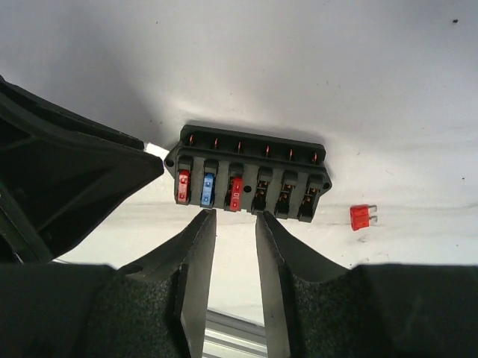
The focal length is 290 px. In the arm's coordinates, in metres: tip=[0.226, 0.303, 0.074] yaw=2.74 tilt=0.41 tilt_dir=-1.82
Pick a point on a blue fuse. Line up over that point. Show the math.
Blue fuse: pixel (206, 199)
Where the gripper would land: (233, 195)
Error right in the image ~ -0.016 m
Error up in the image ~ -0.003 m
Image right, in the arm's axes = (cos(yaw), sin(yaw)) = (cos(2.74), sin(2.74)) = (-0.920, 0.391)
Image up, in the arm's axes = (-sin(yaw), cos(yaw)) = (-0.391, -0.920)
Move = error right * image right + error up * image up = -0.016 * (-0.920, 0.391) + (-0.003) * (-0.391, -0.920) = (0.016, -0.003) m
Goal = tip + move = (0.226, 0.303) + (0.016, -0.003) = (0.242, 0.300) m
Distance to move = sqrt(0.016**2 + (-0.003)**2) = 0.016 m
Lined up already (within 0.02 m)? 0.016 < 0.02, so yes
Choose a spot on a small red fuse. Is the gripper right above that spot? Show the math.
Small red fuse: pixel (361, 219)
Where the gripper would land: (233, 195)
Error right in the image ~ 0.089 m
Error up in the image ~ -0.040 m
Image right, in the arm's axes = (cos(yaw), sin(yaw)) = (cos(2.74), sin(2.74)) = (-0.920, 0.391)
Image up, in the arm's axes = (-sin(yaw), cos(yaw)) = (-0.391, -0.920)
Move = error right * image right + error up * image up = 0.089 * (-0.920, 0.391) + (-0.040) * (-0.391, -0.920) = (-0.066, 0.072) m
Goal = tip + move = (0.226, 0.303) + (-0.066, 0.072) = (0.160, 0.375) m
Distance to move = sqrt((-0.066)**2 + 0.072**2) = 0.098 m
Lined up (within 0.02 m)? 0.098 >= 0.02, so no
